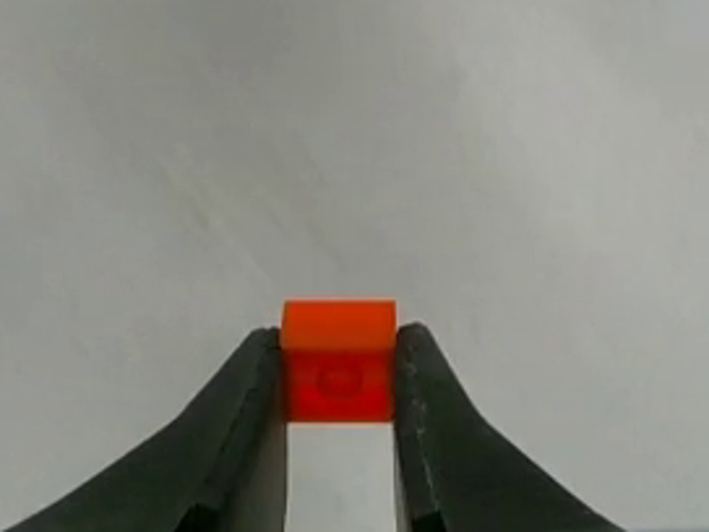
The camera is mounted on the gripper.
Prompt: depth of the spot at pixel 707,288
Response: 0.246 m

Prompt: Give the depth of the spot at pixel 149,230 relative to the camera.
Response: 0.272 m

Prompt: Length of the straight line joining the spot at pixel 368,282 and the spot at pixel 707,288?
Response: 0.083 m

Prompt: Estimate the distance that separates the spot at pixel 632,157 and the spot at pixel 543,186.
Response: 0.022 m

